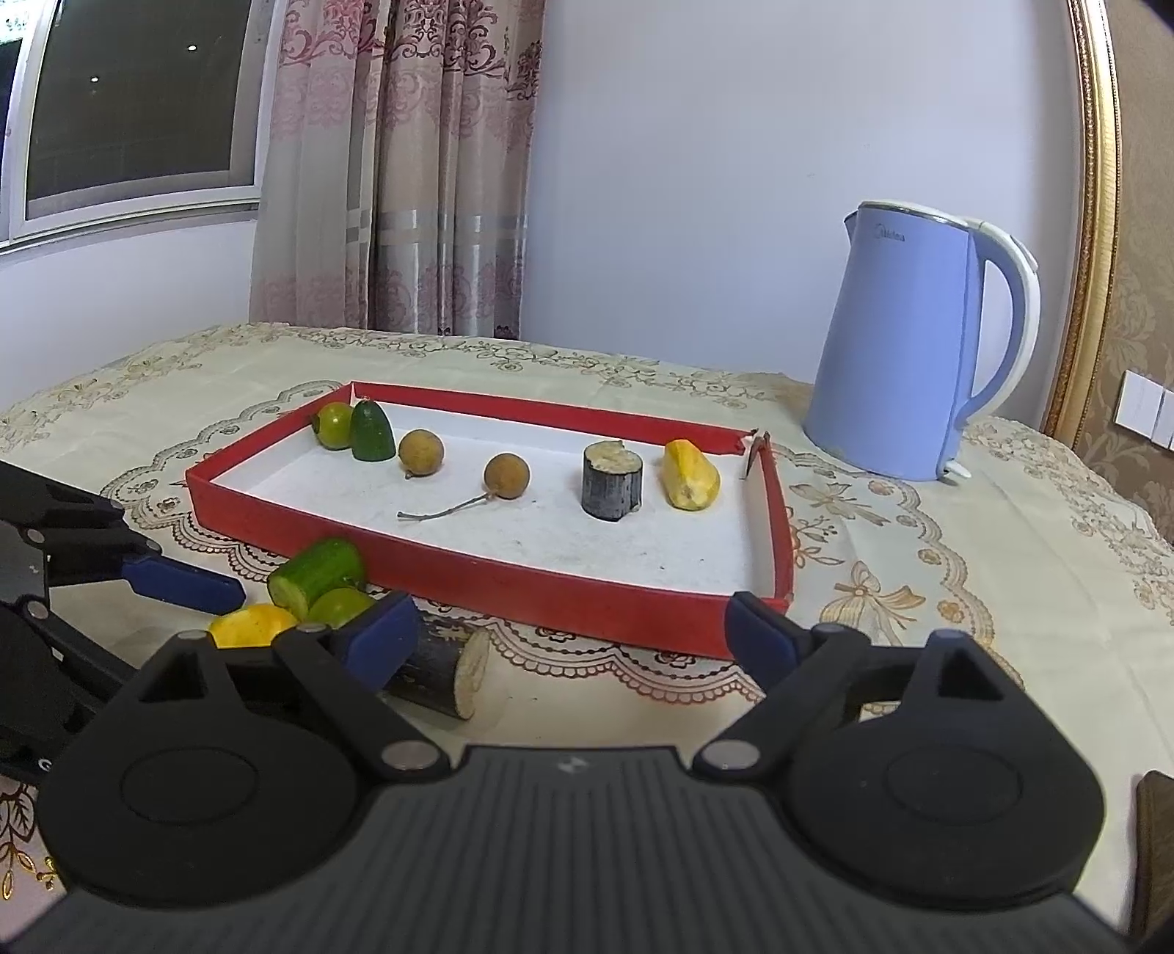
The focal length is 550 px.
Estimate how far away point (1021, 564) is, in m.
0.29
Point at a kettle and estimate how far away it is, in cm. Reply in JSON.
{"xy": [894, 398], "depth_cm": 40.1}
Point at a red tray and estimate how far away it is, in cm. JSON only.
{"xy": [511, 568], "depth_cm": 21.6}
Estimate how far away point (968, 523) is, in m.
0.34
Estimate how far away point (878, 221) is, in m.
0.38
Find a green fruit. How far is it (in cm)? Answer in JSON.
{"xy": [373, 442], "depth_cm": 35.7}
